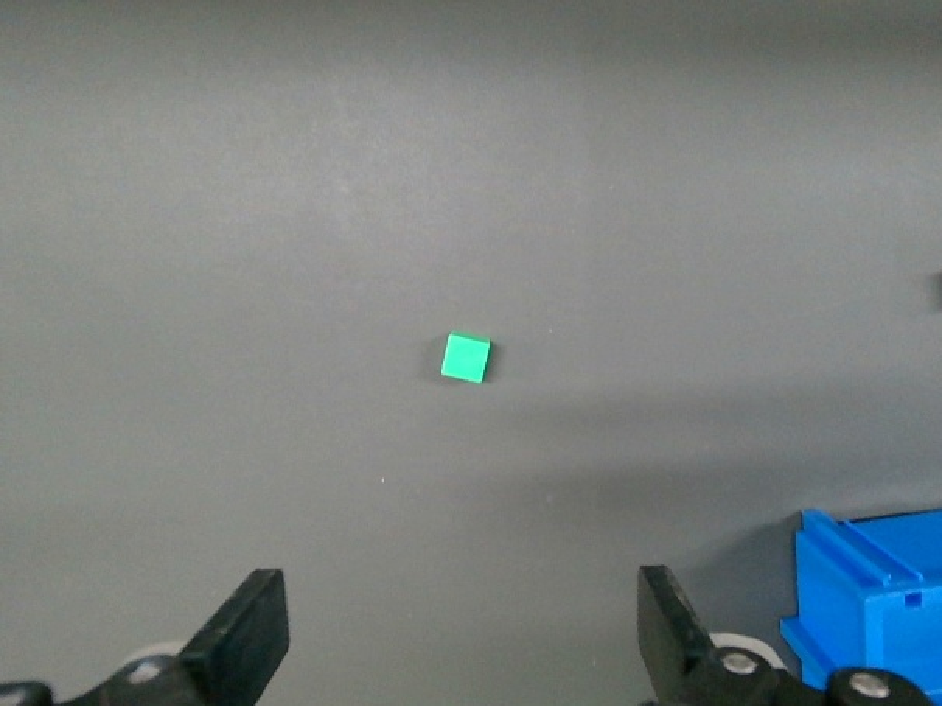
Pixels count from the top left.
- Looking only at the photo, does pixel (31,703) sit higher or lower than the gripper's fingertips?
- lower
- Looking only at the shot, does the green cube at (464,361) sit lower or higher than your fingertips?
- higher
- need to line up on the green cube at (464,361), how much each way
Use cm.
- left 2.4 cm; up 4.6 cm
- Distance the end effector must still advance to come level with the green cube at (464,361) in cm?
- 37.2 cm
